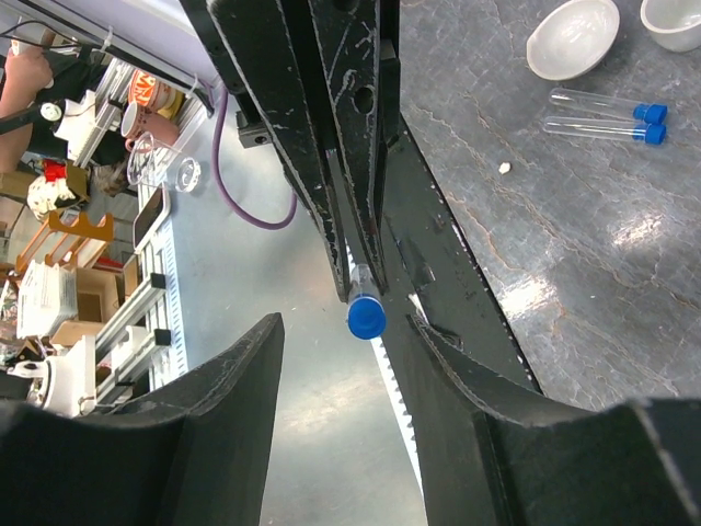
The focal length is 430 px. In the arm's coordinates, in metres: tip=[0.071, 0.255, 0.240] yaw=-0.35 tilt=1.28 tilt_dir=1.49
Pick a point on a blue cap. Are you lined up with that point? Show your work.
Blue cap: at (367, 318)
Spot straight below the gripper: (552, 360)
Error right in the picture ≈ 0.009 m, after correcting for the viewing angle (in raw pixels, the point is left of the landing spot)
Error up in the picture ≈ 0.000 m
Picture right, in the arm's axes = (cos(yaw), sin(yaw)) = (cos(-0.35), sin(-0.35)) = (0.939, -0.343)
Picture up, in the arm's axes = (-sin(yaw), cos(yaw)) = (0.343, 0.939)
Move = error right × picture right + error up × picture up = 0.009 × (0.939, -0.343) + 0.000 × (0.343, 0.939) = (0.008, -0.003) m
Target = tip + move = (0.071, 0.255) + (0.008, -0.003) = (0.079, 0.252) m
Length of the move = √(0.008² + (-0.003)²) = 0.009 m
Lined up (within 0.02 m)? 0.009 < 0.02, so yes
